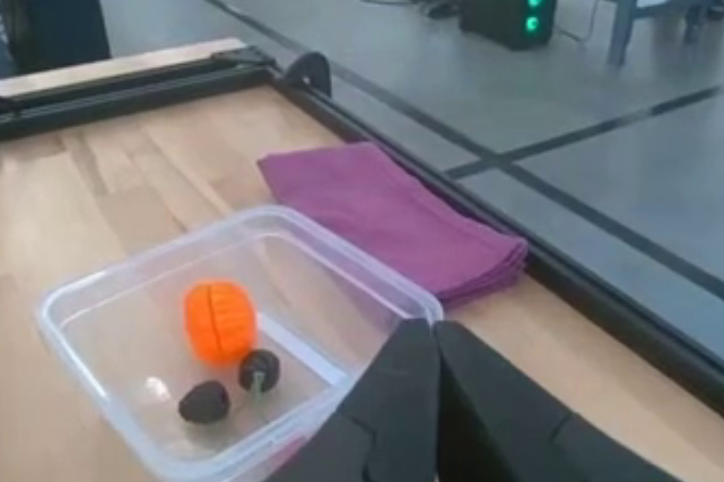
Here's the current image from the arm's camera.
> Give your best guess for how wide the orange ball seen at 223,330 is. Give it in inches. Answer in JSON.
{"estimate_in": 1.6}
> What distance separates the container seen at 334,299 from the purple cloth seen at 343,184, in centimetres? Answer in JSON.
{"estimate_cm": 15.8}
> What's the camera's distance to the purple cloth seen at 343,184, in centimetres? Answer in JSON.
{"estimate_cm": 60.1}
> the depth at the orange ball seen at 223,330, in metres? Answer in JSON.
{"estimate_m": 0.410}
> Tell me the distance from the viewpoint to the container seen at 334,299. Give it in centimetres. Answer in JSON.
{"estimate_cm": 47.0}
